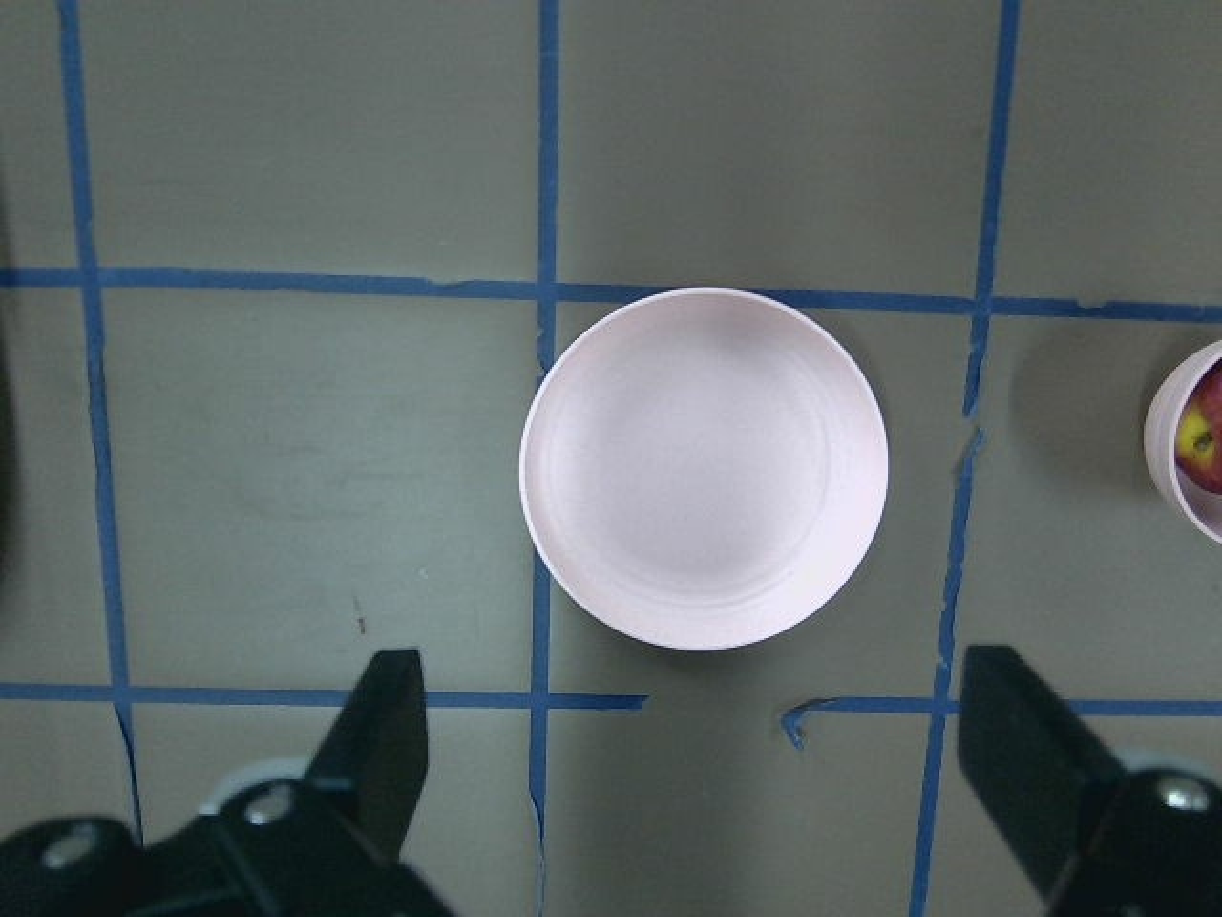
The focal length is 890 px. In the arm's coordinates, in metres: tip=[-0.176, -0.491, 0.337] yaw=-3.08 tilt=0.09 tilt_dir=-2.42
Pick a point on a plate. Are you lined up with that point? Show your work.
Plate: at (701, 463)
Where the gripper would land: (618, 433)
Error right in the image ≈ 0.046 m
Error up in the image ≈ -0.018 m
Image right, in the arm's axes = (cos(yaw), sin(yaw)) = (cos(-3.08), sin(-3.08)) = (-0.998, -0.062)
Image up, in the arm's axes = (-sin(yaw), cos(yaw)) = (0.062, -0.998)
Move = error right * image right + error up * image up = 0.046 * (-0.998, -0.062) + (-0.018) * (0.062, -0.998) = (-0.047, 0.015) m
Goal = tip + move = (-0.176, -0.491) + (-0.047, 0.015) = (-0.223, -0.476) m
Distance to move = sqrt((-0.047)^2 + 0.015^2) = 0.049 m
Lined up (within 0.02 m)? 0.049 >= 0.02, so no
